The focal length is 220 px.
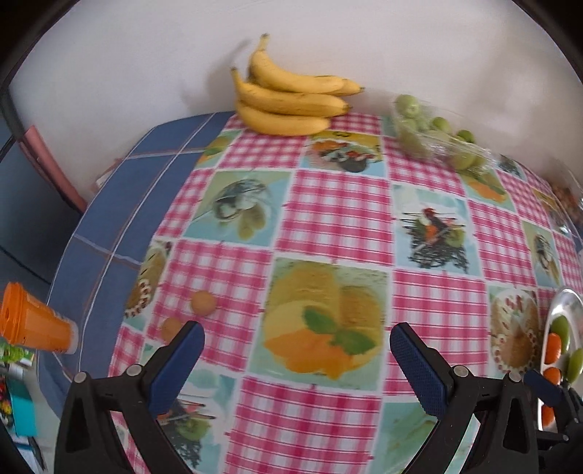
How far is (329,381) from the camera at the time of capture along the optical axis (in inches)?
6.69

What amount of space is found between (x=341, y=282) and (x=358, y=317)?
38mm

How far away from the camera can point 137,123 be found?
1.460 feet

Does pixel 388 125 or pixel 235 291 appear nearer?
pixel 235 291

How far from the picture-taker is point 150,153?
37.7cm

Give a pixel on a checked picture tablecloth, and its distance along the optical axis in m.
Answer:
[346,219], 0.245 m

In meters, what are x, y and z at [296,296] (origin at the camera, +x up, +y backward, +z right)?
(-0.038, -0.209, 0.001)

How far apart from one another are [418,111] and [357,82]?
0.125 meters

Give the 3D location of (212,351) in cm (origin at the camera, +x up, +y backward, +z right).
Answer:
(-9.0, -18.9, -7.9)

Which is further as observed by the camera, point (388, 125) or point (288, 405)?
point (388, 125)

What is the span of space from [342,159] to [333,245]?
0.142 metres

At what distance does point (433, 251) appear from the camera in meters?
0.217

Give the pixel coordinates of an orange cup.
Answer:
(33,325)

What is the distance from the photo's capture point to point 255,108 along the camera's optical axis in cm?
31.3

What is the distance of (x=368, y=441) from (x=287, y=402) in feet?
0.272

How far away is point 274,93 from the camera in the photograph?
0.289 meters

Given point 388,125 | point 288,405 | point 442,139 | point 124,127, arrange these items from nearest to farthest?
point 288,405
point 442,139
point 388,125
point 124,127

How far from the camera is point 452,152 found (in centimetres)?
24.3

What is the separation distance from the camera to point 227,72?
0.335 metres
